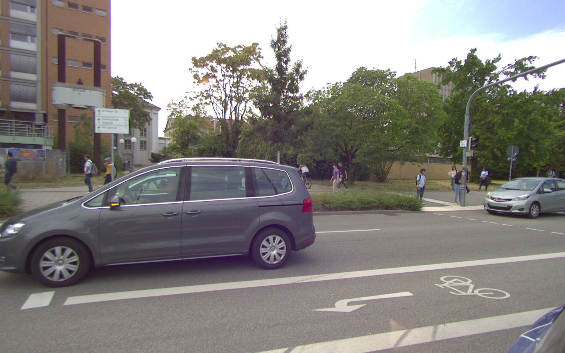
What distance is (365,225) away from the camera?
30.6 ft

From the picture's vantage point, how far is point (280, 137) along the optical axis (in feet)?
38.4

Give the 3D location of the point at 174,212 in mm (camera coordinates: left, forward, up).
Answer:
(1535, 4514, -487)

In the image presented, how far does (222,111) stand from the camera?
4410 centimetres

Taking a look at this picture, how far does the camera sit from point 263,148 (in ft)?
106

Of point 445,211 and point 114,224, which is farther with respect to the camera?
point 445,211

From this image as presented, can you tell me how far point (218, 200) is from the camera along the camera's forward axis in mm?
4748

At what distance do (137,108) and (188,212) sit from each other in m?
71.7

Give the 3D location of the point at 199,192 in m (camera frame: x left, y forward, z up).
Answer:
(1.24, 4.75, -0.23)

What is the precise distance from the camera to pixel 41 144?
1873 centimetres

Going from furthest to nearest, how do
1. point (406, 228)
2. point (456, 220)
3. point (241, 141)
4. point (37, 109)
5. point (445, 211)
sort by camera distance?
point (37, 109)
point (241, 141)
point (445, 211)
point (456, 220)
point (406, 228)

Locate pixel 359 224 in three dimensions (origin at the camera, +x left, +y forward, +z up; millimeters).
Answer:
(-2236, 9320, -1353)

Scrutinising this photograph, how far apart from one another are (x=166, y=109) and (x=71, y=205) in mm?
46213

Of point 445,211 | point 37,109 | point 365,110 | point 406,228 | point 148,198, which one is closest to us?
point 148,198

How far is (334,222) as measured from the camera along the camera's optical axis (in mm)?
9775

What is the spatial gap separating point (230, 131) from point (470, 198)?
30958 mm

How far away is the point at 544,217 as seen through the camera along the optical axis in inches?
457

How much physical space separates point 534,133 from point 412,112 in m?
13.7

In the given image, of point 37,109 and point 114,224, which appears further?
point 37,109

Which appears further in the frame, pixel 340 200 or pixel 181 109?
pixel 181 109

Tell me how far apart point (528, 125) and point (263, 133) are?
78.8 ft

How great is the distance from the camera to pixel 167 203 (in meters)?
4.55

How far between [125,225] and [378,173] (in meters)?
27.3
